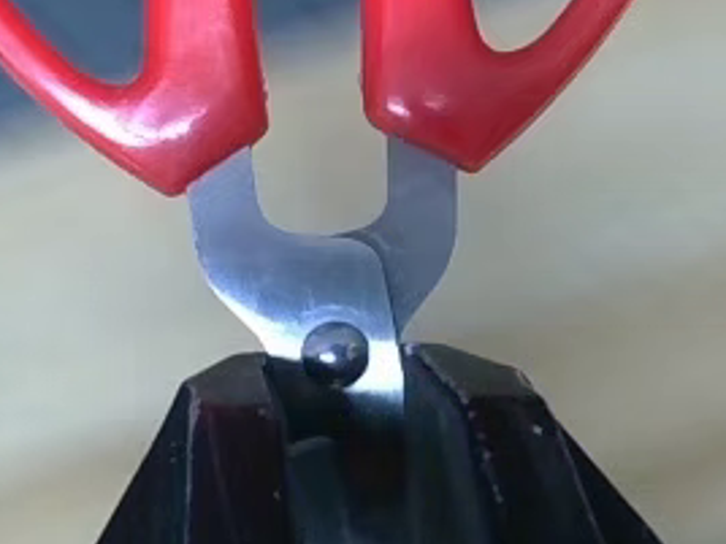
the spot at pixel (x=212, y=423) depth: 0.09 m
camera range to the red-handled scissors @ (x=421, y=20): 0.10 m
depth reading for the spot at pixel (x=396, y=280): 0.10 m
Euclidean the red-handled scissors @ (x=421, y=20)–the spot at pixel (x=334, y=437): 0.04 m
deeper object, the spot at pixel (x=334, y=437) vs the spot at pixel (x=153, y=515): the spot at pixel (x=334, y=437)
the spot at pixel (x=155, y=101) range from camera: 0.10 m
